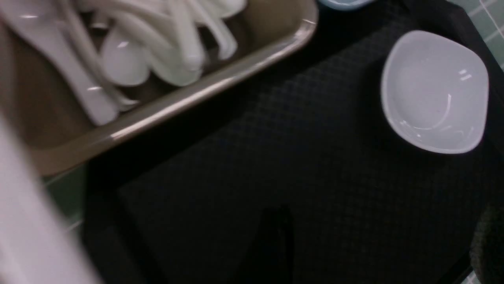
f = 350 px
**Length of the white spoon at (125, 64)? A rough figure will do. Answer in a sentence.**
My estimate is 6cm.

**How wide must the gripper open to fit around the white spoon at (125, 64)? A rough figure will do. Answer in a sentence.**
My estimate is 4cm.

